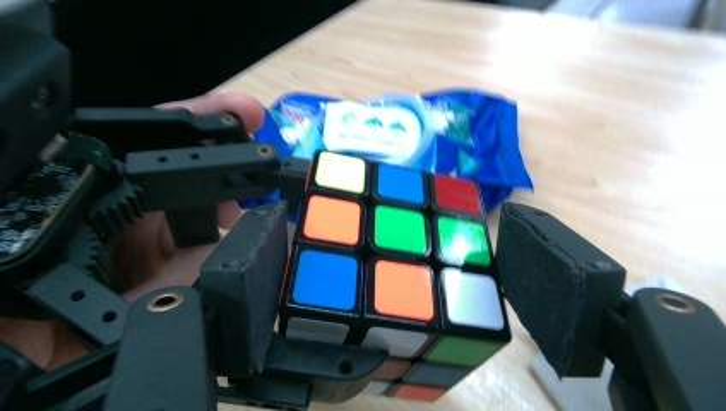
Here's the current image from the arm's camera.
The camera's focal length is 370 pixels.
Where along the depth axis is the spot at pixel (x=612, y=225), counting from the camera? Report lengths in cm.

24.0 cm.

Is the spot at pixel (x=211, y=213) in front of the spot at pixel (x=408, y=187), as seen from the camera?

No.

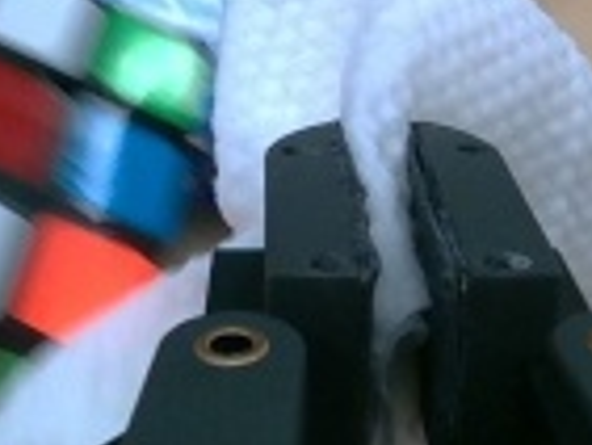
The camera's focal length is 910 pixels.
Where along the depth axis is the spot at pixel (x=409, y=123), counting from the camera? Report lengths in cm.

11.4 cm.

Is the spot at pixel (x=379, y=98) in front of the spot at pixel (x=157, y=115), as seen from the camera?

Yes.

